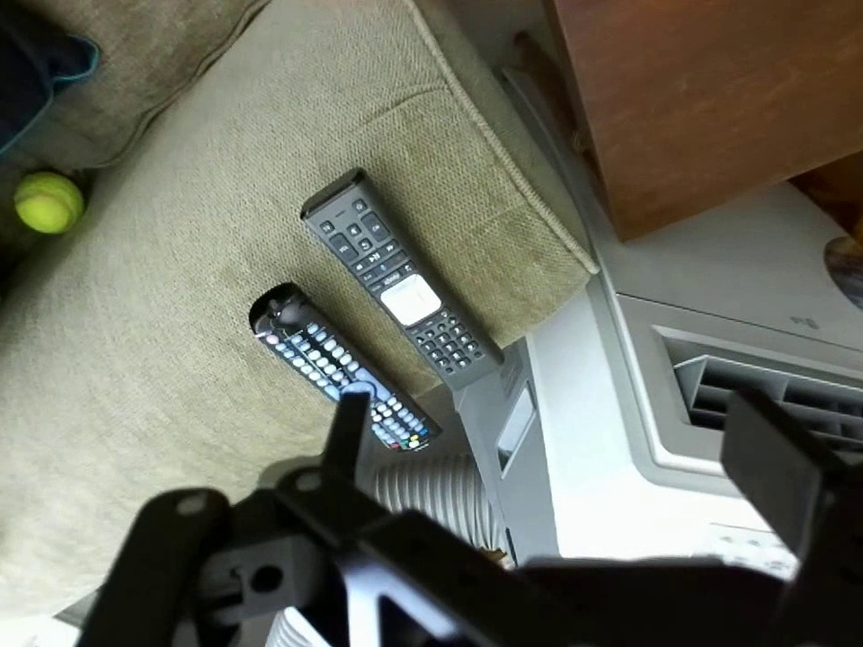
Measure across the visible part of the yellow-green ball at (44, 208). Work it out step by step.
Real span ≈ 6.4 cm
Opposite edges: (34, 230), (62, 174)
Span in the image = sqrt((62 - 34)^2 + (230 - 174)^2) = 63 px
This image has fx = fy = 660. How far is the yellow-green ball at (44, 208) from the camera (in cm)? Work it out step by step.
Depth = focal length * real span / span in the image = 660 * 6.4 / 63 = 67.0 cm
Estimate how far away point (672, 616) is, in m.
0.086
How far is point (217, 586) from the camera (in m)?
0.108
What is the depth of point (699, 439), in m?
0.481
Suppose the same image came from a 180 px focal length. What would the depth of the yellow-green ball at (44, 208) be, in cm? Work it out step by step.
Depth = focal length * real span / span in the image = 180 * 6.4 / 63 = 18.3 cm
